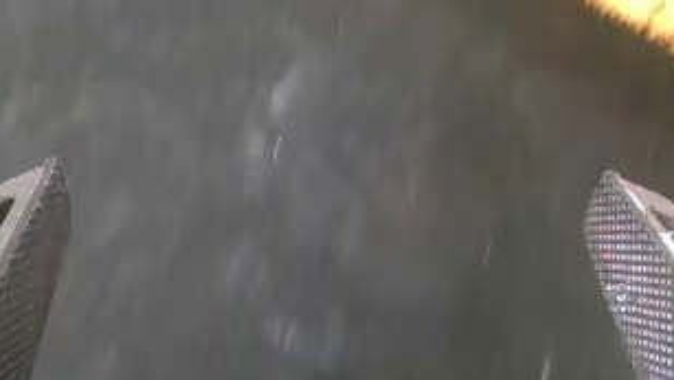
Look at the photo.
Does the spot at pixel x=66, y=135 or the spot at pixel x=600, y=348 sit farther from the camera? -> the spot at pixel x=66, y=135
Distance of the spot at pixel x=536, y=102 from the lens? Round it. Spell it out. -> twenty-three centimetres
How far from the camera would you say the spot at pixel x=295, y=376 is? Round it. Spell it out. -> twenty centimetres
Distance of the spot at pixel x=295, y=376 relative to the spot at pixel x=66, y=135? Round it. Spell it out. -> eleven centimetres
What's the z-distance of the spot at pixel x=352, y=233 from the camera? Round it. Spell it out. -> twenty-two centimetres
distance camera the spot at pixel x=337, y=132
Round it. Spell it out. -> twenty-three centimetres
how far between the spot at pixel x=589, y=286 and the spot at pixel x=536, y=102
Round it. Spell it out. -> six centimetres
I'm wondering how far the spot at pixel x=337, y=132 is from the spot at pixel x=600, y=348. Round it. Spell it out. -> ten centimetres
